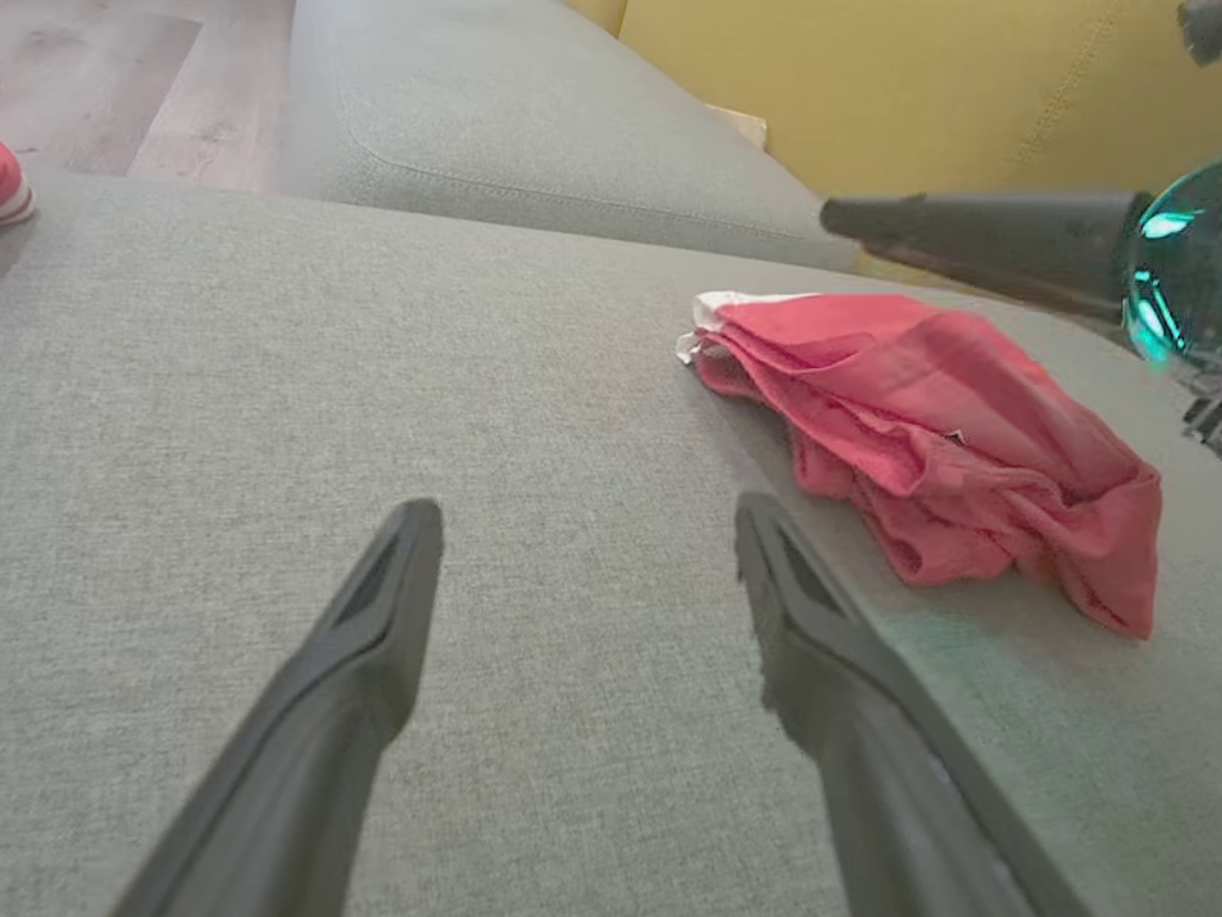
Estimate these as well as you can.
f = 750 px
Do you know how wide the red cloth at pixel (987, 473) is?
1. 8.5 cm
2. 4.0 cm
3. 2.7 cm
4. 5.8 cm
1
how long is the red cloth at pixel (987, 473)
1. 61.8 cm
2. 19.3 cm
3. 34.5 cm
2
Tell me the distance between the camera and the red cloth at pixel (987, 473).
1. 17.3 cm
2. 11.6 cm
3. 25.9 cm
4. 7.8 cm
3
